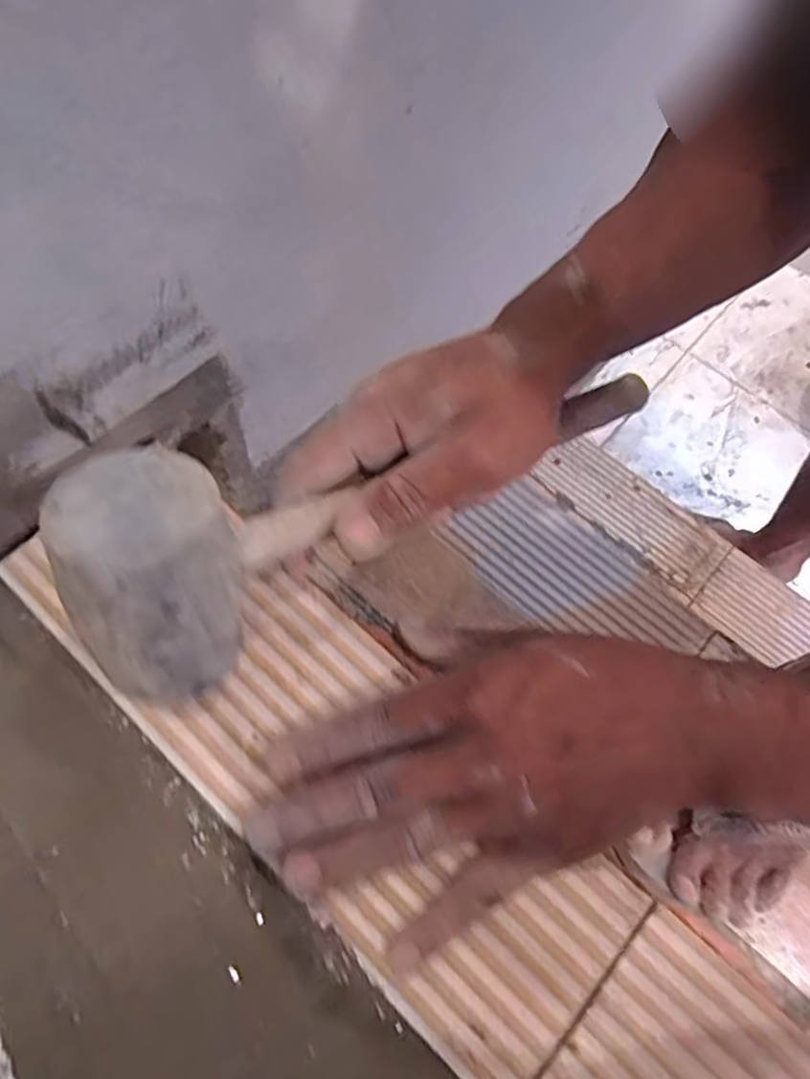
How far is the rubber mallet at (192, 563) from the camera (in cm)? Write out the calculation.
Edge pixels: (137, 698), (636, 376)
True size ≈ 25.8 cm
Size in the image = √((636 - 137)² + (698 - 376)²) = 594 px
Focal length ≈ 660 px
Distance = focal length · true size / size in the image = 660 · 25.8 / 594 = 28.7 cm
